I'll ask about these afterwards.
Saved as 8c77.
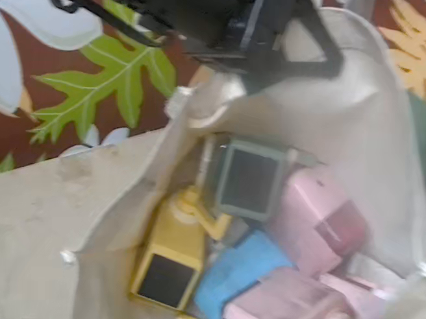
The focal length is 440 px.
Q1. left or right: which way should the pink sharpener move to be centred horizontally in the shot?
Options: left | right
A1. left

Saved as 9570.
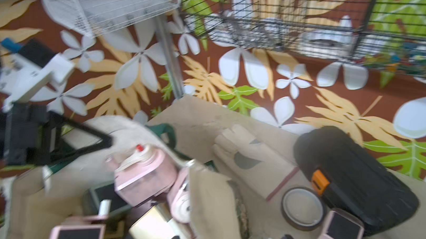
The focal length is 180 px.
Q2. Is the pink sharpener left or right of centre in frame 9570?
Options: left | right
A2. right

